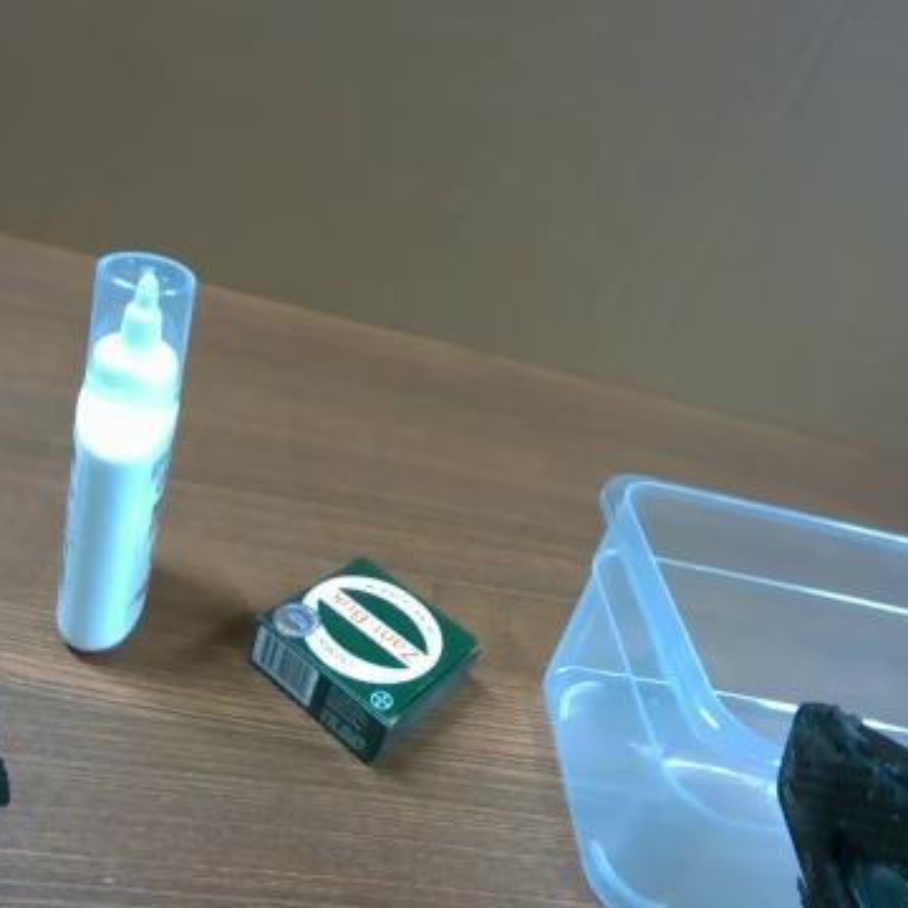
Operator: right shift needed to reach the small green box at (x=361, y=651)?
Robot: No.
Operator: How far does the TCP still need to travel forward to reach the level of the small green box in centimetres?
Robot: Something like 16.6 centimeters.
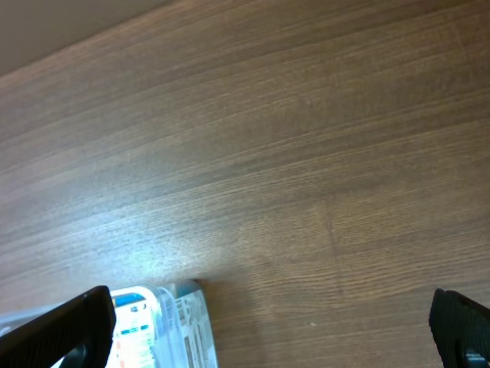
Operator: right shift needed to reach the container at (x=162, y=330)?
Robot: No.
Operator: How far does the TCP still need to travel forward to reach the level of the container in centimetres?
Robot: Something like 12.2 centimeters.
